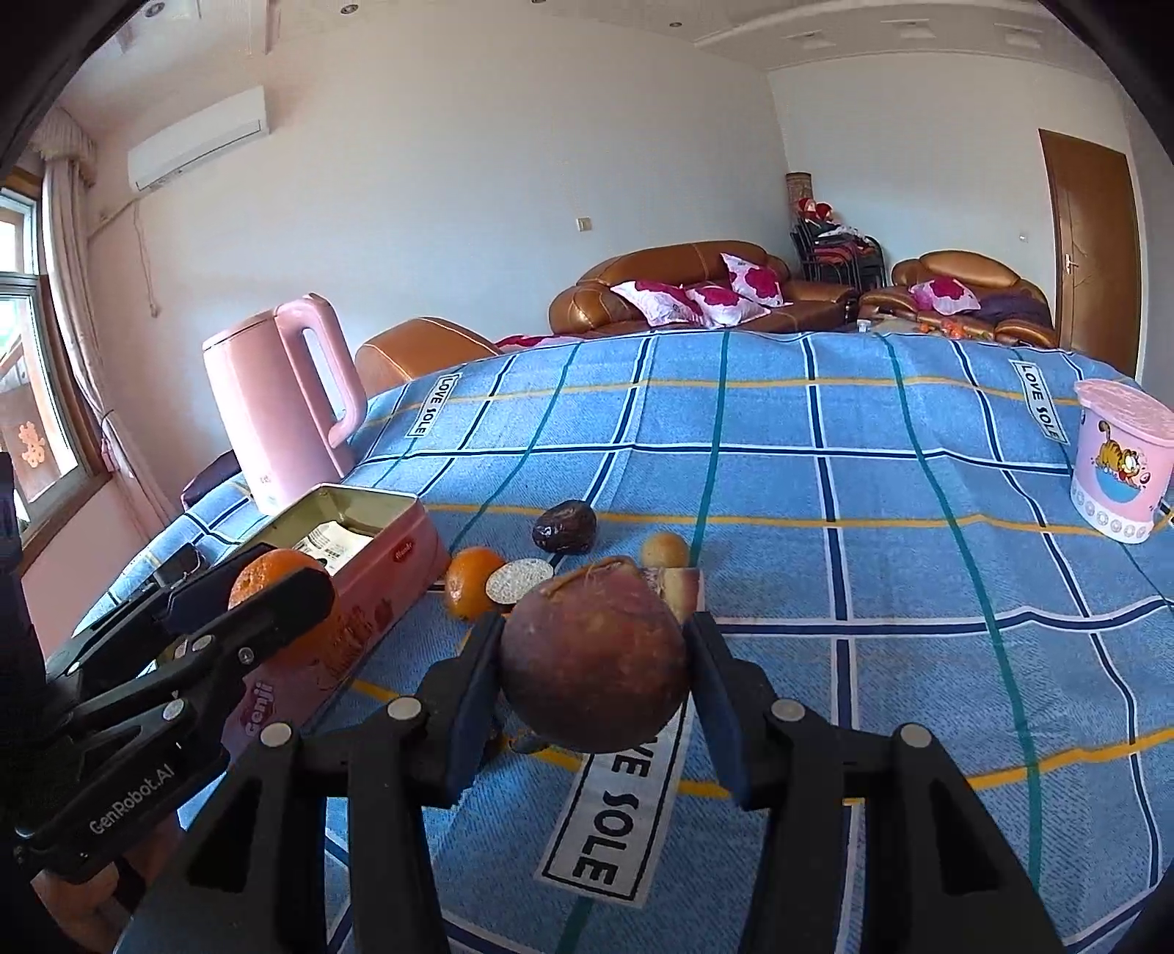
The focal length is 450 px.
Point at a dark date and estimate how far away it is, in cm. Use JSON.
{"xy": [563, 525], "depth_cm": 25.2}
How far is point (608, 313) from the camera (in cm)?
228.1
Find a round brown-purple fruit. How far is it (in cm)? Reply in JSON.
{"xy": [595, 661], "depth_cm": 9.2}
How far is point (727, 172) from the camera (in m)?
2.828
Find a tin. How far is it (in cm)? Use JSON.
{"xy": [353, 588], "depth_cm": 21.1}
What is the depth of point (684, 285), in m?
2.552
